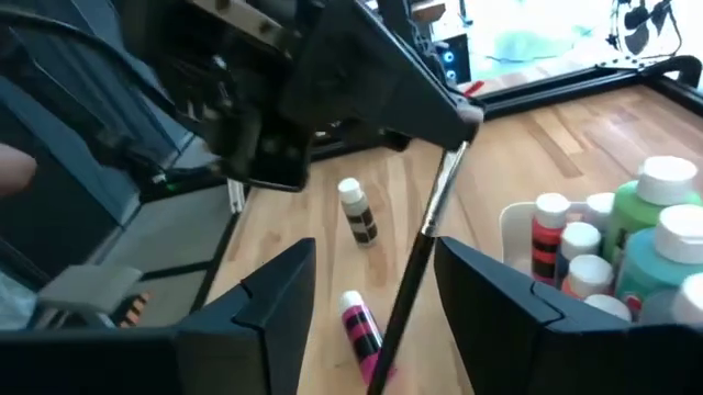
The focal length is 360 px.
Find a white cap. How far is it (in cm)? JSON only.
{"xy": [667, 171], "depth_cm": 22.9}
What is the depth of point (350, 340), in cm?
36.2
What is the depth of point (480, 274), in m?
0.081
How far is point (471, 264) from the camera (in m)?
0.086
